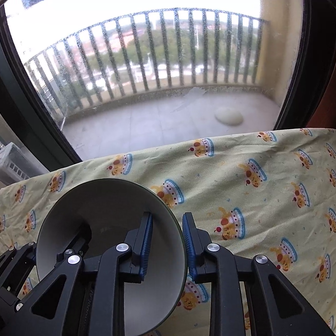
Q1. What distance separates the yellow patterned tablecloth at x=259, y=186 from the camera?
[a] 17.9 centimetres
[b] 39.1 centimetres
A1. a

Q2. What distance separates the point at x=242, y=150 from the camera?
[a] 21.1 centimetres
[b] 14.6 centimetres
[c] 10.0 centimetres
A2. a

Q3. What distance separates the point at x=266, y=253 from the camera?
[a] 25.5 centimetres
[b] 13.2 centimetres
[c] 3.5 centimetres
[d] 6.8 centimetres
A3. b

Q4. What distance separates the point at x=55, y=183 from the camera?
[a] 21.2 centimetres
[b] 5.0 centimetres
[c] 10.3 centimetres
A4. a

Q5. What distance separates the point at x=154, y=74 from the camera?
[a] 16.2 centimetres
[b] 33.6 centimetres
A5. b

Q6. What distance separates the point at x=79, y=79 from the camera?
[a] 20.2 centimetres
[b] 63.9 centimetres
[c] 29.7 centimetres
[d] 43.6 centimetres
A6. c

